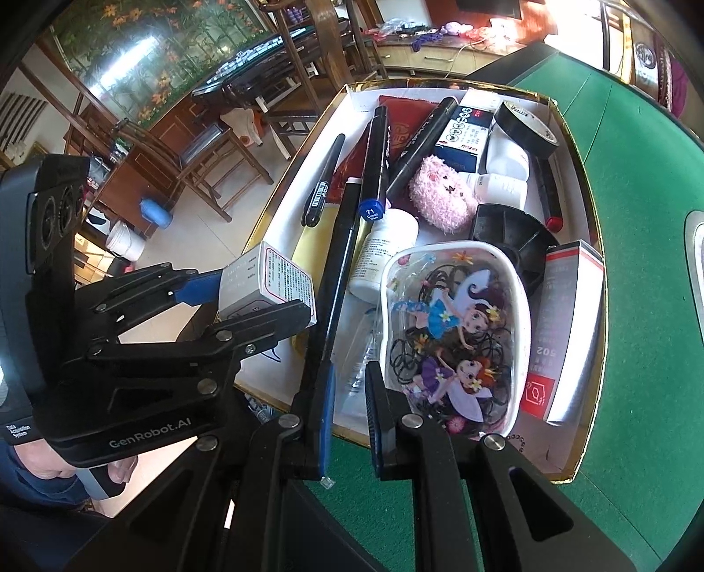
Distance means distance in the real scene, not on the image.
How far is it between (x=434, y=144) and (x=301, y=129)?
1.123 m

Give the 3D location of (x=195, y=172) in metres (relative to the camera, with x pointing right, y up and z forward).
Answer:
(-0.966, 0.795, 1.370)

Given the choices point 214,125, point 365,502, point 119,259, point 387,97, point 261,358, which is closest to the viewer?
point 365,502

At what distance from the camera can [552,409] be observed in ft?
0.314

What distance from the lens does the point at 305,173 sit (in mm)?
216

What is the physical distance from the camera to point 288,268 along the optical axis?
5.67 inches

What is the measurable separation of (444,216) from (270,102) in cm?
173.6

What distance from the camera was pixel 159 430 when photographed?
6.5cm

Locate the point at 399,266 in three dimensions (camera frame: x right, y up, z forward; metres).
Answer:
(0.025, 0.016, 0.132)

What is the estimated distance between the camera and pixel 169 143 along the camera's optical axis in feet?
5.811

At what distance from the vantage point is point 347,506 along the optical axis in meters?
0.139

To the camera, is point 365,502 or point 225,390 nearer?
point 225,390

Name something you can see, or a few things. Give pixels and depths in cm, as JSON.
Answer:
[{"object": "cartoon pouch", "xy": [458, 339], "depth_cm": 11.2}]

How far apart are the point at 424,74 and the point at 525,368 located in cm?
242.8

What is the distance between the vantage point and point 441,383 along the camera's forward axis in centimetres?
11.4

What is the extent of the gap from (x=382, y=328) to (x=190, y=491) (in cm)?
11.0

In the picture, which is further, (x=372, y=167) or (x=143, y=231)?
(x=143, y=231)

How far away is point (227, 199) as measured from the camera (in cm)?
168.1
